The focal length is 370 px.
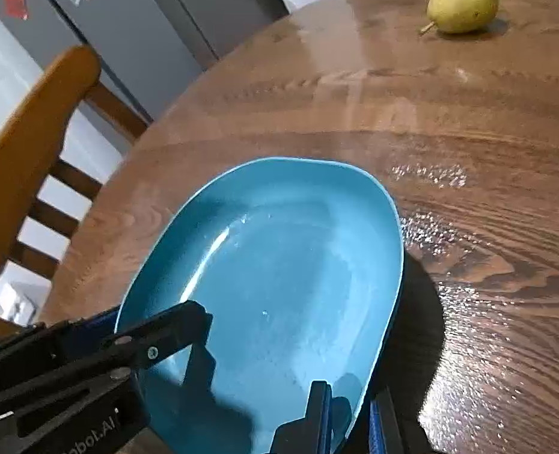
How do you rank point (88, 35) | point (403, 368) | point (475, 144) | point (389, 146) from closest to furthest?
point (403, 368) → point (475, 144) → point (389, 146) → point (88, 35)

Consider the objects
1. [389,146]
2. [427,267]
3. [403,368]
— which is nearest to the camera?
[403,368]

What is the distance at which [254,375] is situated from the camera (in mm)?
139

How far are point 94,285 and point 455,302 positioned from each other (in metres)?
0.26

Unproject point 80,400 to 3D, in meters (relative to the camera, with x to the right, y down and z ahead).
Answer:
(-0.059, 0.045, 0.087)

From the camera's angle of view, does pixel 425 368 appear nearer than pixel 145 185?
Yes

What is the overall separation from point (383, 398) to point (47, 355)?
0.476ft

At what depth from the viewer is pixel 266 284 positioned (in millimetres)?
160

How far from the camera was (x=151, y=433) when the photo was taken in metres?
0.17

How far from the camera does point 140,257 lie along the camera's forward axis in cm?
26.1

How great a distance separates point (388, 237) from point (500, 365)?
0.221 feet

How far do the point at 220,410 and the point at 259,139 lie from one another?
0.649 feet

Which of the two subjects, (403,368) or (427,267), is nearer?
(403,368)

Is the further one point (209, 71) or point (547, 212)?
point (209, 71)

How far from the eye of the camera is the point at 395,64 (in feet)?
0.87

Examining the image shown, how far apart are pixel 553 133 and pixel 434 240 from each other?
0.345 feet

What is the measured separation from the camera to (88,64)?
452 millimetres

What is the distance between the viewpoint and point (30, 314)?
121.9cm

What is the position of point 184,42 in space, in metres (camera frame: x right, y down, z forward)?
(-0.290, -0.535, 0.956)

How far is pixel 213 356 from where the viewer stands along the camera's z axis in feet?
0.49

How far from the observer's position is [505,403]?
0.352ft

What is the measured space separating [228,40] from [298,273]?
3.705 ft

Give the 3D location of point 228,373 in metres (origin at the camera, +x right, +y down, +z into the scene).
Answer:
(-0.023, 0.059, 0.144)
